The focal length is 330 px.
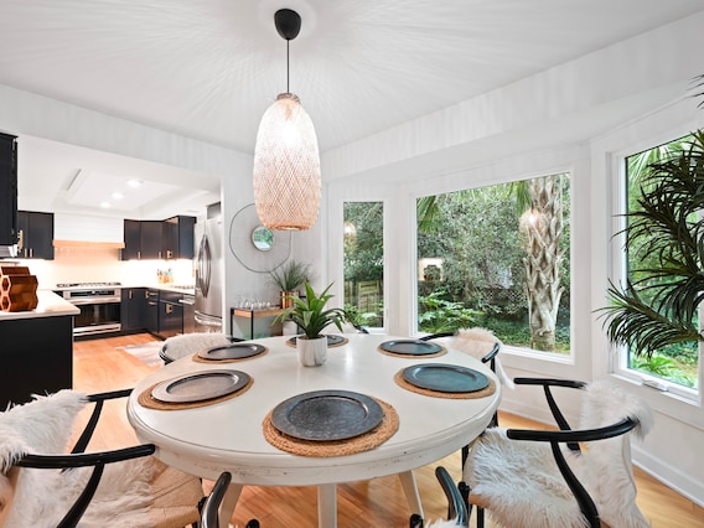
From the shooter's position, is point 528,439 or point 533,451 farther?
point 533,451

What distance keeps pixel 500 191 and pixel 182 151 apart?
9.66 ft

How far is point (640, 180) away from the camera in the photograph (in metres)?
2.10

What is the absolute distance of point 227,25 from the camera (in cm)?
162

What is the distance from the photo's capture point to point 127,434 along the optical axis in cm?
246

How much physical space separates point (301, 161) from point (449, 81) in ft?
4.16

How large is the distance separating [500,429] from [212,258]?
3.37 metres

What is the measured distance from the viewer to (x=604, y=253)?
2.28 meters

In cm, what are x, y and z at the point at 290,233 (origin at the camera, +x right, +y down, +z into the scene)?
(-71, -35, 382)

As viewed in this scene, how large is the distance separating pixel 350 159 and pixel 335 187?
440 millimetres

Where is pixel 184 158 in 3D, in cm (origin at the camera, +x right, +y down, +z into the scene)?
(-157, -99, 307)

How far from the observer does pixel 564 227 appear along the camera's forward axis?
2.62 metres

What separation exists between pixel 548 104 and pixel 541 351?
6.24 feet

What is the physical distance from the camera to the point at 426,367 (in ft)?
4.83

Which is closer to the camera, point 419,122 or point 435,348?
point 435,348

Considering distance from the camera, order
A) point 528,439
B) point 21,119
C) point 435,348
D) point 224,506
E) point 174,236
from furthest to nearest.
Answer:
point 174,236
point 21,119
point 435,348
point 224,506
point 528,439

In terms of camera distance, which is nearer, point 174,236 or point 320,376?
point 320,376

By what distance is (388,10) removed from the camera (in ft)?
5.04

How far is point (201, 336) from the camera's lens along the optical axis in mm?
2048

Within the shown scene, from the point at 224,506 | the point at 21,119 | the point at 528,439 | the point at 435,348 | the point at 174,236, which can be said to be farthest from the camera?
the point at 174,236

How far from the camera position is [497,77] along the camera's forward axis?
215 centimetres

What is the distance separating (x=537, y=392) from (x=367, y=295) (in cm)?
182

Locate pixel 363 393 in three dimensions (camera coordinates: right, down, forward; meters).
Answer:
(0.04, 0.48, 1.22)
